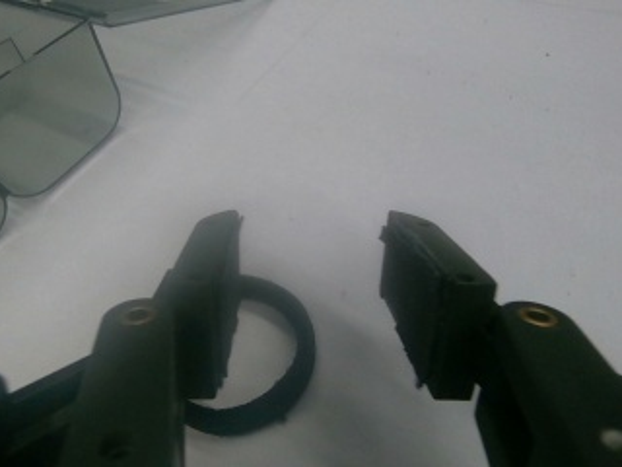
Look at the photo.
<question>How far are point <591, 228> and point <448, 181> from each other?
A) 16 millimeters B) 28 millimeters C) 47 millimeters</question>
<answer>C)</answer>
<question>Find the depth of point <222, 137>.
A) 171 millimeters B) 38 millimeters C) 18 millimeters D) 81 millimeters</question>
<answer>A)</answer>
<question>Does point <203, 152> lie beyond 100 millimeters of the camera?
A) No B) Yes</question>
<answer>B)</answer>
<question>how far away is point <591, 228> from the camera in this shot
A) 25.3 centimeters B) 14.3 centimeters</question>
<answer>B)</answer>
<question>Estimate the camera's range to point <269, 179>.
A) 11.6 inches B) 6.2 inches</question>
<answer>B)</answer>
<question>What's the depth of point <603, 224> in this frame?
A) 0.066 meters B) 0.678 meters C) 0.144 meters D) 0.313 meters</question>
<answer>C)</answer>
